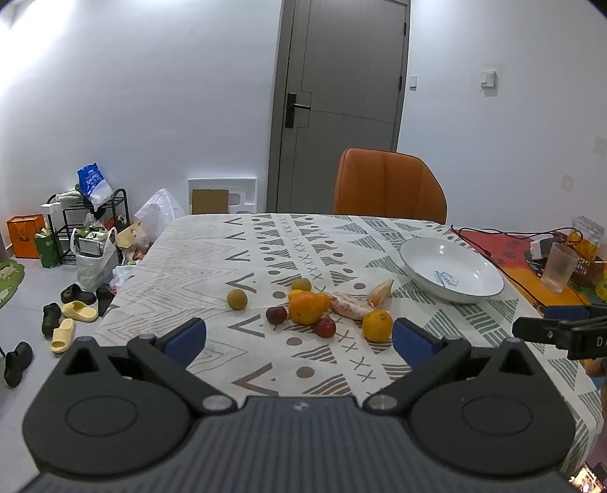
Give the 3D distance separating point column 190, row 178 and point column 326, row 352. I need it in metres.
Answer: approx. 1.728 metres
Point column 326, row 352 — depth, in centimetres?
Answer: approx. 30.6 centimetres
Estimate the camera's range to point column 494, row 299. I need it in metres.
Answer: approx. 0.424 metres
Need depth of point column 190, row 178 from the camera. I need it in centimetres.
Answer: approx. 173.2 centimetres
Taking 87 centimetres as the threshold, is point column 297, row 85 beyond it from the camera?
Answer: yes
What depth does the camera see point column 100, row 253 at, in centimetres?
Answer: approx. 138.6 centimetres
